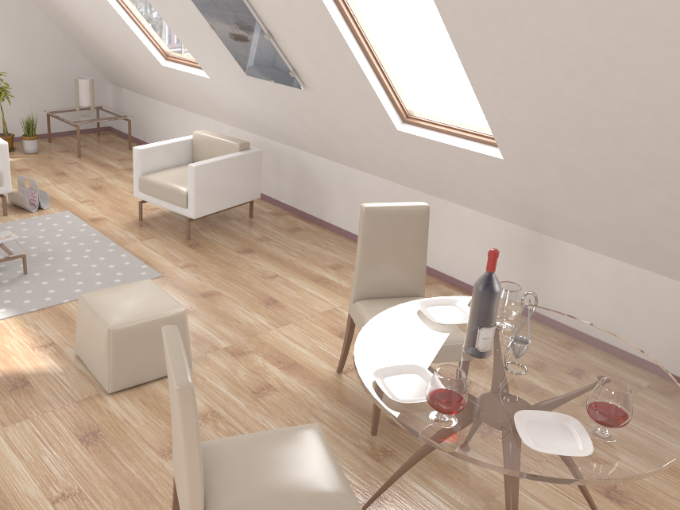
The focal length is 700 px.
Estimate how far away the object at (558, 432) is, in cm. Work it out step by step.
Opposite edges: (515, 426), (590, 439)
True size ≈ 24.5 cm
Apparent size = √((590 − 515)² + (439 − 426)²) = 76 px
Depth = focal length × true size ÷ apparent size = 700 × 24.5 ÷ 76 = 225.7 cm
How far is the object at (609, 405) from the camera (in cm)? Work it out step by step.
Opposite edges: (609, 377), (609, 441)
True size ≈ 20.6 cm
Apparent size = 441 − 377 = 64 px
Depth = focal length × true size ÷ apparent size = 700 × 20.6 ÷ 64 = 225.3 cm
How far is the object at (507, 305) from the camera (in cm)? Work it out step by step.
Opposite edges: (512, 281), (507, 330)
True size ≈ 20.3 cm
Apparent size = √((512 − 507)² + (330 − 281)²) = 49 px
Depth = focal length × true size ÷ apparent size = 700 × 20.3 ÷ 49 = 290.0 cm
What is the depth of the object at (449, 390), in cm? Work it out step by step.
Opposite edges: (446, 362), (446, 426)
True size ≈ 20.8 cm
Apparent size = 426 − 362 = 64 px
Depth = focal length × true size ÷ apparent size = 700 × 20.8 ÷ 64 = 227.5 cm
